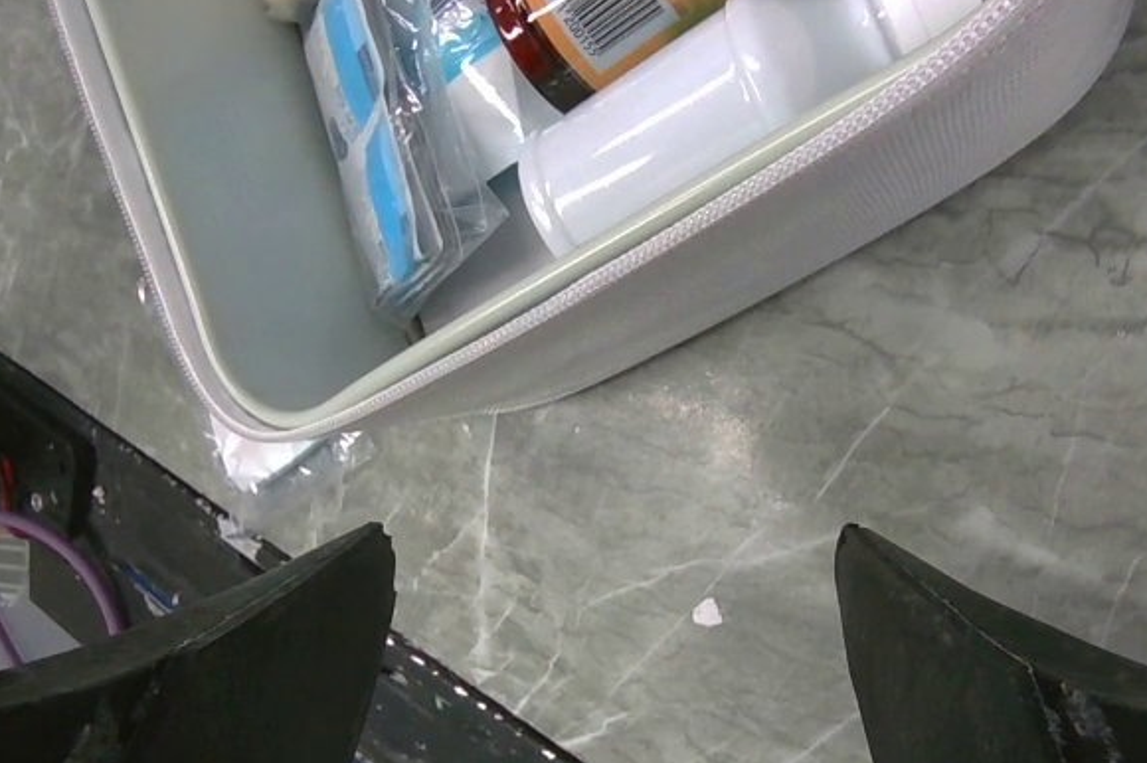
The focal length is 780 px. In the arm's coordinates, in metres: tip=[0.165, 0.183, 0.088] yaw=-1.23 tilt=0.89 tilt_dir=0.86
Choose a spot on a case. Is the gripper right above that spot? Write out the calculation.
Case: pixel (198, 97)
Going straight down, the gripper lands at: (772, 479)
Gap right in the picture ≈ -0.147 m
Gap up in the picture ≈ 0.107 m
Picture right, in the arm's axes = (cos(yaw), sin(yaw)) = (cos(-1.23), sin(-1.23)) = (0.334, -0.942)
Picture up, in the arm's axes = (-sin(yaw), cos(yaw)) = (0.942, 0.334)
Move = gap right × picture right + gap up × picture up = -0.147 × (0.334, -0.942) + 0.107 × (0.942, 0.334) = (0.052, 0.174) m
Goal = tip + move = (0.165, 0.183) + (0.052, 0.174) = (0.217, 0.357) m
Length of the move = √(0.052² + 0.174²) = 0.182 m
Lined up (within 0.02 m)? 0.182 ≥ 0.02, so no
